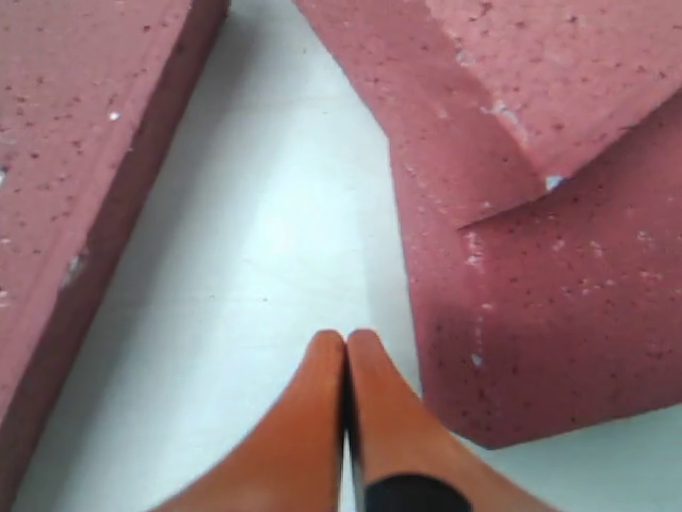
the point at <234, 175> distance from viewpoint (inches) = 7.6
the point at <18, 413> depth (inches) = 5.2
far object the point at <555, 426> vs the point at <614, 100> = point at <555, 426>
